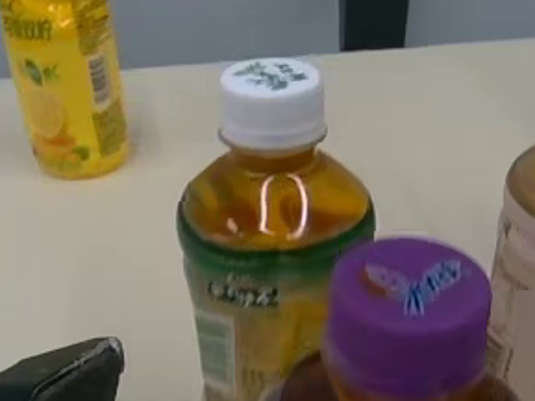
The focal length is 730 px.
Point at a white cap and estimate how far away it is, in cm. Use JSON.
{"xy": [274, 97], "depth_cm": 19.6}
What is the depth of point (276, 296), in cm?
21.6
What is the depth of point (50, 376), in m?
0.080
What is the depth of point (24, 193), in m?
0.448
